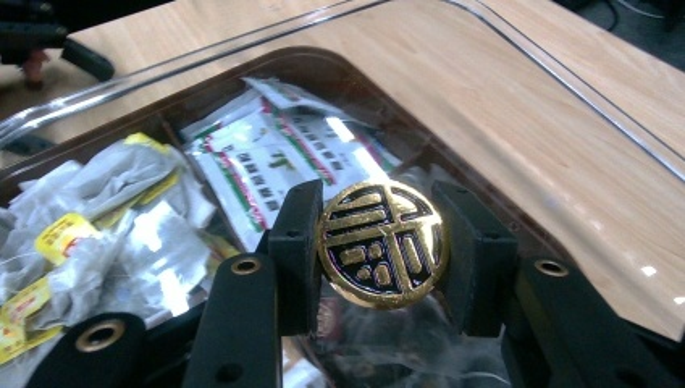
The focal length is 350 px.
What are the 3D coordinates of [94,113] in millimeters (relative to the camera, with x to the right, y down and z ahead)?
(-219, -70, 308)

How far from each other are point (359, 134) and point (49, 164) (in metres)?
0.189

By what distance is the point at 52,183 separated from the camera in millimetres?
201

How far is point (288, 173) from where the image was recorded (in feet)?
0.706

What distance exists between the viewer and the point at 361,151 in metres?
0.231

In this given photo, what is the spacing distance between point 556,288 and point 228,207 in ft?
0.530

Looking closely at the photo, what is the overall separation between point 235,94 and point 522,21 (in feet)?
1.075

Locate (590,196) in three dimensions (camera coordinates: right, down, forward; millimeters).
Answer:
(187, 2, 262)

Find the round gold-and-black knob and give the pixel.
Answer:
(380, 244)

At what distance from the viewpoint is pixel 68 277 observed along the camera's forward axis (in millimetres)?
166

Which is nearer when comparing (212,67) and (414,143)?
(414,143)

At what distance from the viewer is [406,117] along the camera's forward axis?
221mm

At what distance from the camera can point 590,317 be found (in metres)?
0.056

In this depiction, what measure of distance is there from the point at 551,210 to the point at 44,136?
41.0cm

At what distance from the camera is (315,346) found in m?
0.171

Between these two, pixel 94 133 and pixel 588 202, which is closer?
pixel 94 133

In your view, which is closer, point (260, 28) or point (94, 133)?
point (94, 133)

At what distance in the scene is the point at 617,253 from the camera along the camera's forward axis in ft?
0.781
